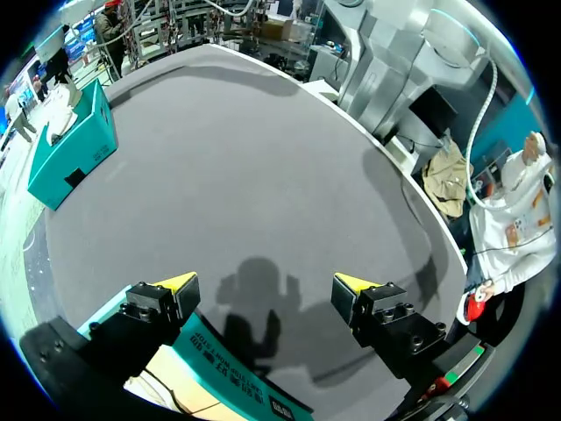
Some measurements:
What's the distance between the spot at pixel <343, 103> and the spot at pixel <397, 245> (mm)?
About 765 mm

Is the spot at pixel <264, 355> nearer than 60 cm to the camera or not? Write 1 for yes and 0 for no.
1

